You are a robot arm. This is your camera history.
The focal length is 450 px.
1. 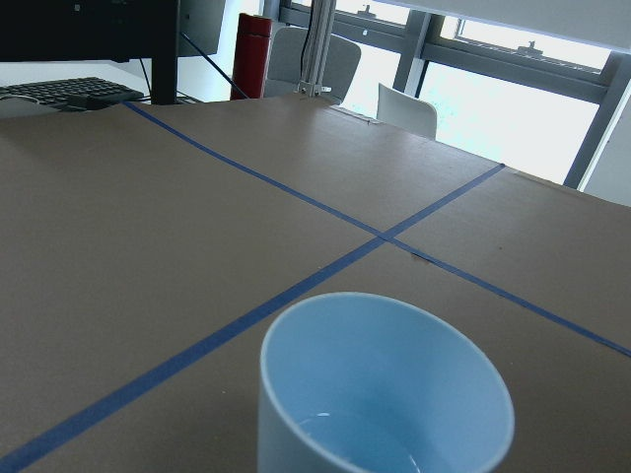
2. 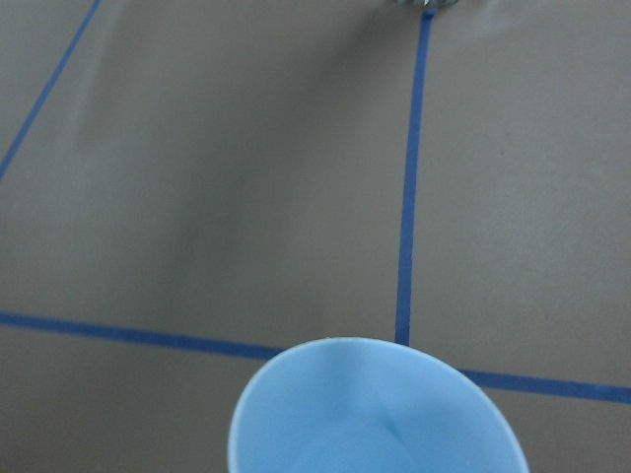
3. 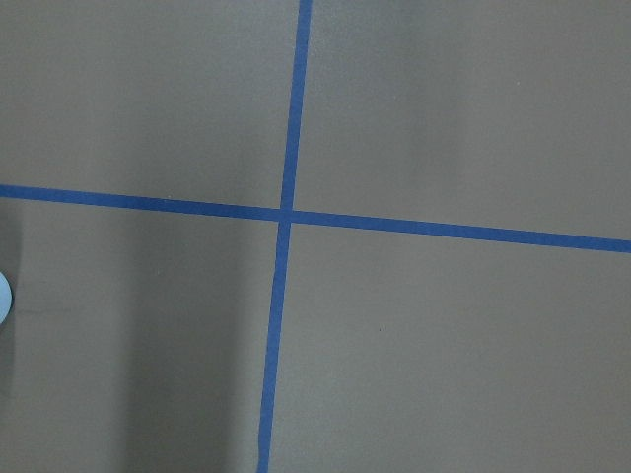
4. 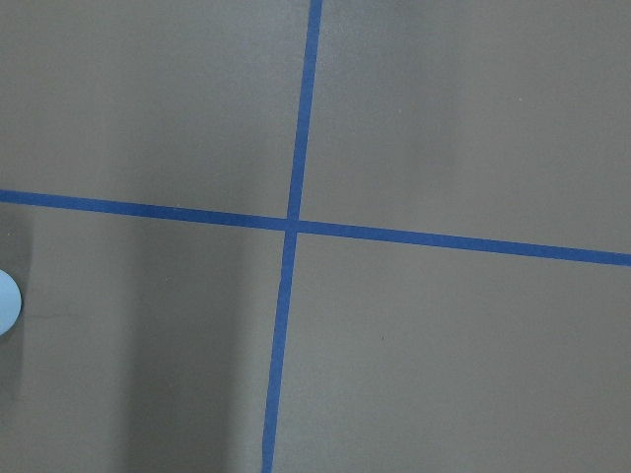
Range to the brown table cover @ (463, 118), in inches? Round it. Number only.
15
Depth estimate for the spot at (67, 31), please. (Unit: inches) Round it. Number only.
15
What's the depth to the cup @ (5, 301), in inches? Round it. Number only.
14
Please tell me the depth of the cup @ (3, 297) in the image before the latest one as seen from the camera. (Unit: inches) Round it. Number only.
14
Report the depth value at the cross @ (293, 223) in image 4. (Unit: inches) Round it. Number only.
15
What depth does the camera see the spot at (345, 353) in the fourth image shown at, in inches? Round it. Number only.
15
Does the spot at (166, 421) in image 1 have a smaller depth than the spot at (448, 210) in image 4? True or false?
True.
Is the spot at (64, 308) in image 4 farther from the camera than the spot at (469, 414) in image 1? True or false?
True.
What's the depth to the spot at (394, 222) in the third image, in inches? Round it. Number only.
14
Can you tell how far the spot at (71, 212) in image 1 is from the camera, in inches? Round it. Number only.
14
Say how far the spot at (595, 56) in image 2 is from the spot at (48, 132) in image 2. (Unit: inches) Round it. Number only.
21
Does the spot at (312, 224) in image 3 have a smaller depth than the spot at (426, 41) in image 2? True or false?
True.
